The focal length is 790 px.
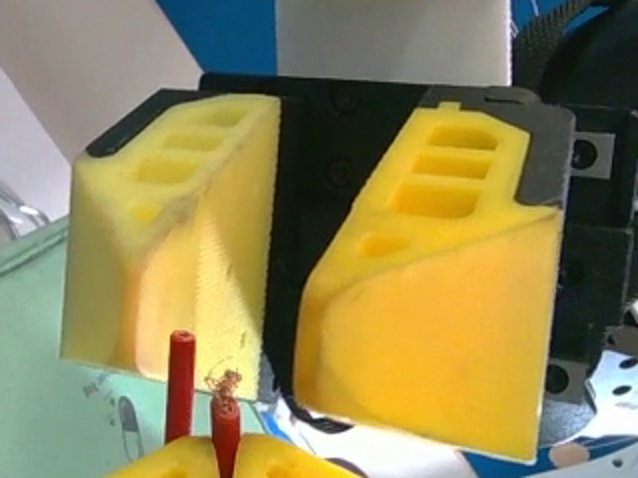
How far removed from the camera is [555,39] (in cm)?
23.2

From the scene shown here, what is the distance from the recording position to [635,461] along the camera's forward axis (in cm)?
47.0

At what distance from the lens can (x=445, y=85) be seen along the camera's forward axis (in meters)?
0.157

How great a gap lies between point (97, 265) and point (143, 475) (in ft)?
0.099

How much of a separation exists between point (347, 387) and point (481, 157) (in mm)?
49

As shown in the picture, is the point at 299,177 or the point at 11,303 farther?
the point at 11,303

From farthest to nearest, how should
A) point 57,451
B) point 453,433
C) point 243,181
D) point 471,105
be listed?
point 57,451 > point 471,105 > point 243,181 > point 453,433

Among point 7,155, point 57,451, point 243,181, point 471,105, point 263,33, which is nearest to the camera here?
point 243,181

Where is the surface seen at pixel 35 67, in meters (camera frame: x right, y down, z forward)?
(-0.275, -0.167, 0.727)

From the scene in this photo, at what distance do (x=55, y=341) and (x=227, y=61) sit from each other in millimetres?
366

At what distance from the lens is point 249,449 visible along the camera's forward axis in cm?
8.8

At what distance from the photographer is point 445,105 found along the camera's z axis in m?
0.144

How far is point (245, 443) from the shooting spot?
0.089m

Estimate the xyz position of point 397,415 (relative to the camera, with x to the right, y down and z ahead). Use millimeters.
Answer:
(8, 19, 88)

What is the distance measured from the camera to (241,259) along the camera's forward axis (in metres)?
0.126

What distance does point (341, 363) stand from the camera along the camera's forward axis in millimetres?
84

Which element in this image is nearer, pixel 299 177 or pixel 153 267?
pixel 153 267

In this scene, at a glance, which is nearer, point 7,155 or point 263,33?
point 7,155

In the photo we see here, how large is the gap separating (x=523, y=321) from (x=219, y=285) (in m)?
0.044

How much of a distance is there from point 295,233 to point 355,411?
74 mm

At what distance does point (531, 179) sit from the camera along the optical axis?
11.2 centimetres

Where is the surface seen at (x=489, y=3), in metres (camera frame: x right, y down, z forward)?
(0.033, -0.047, 0.157)
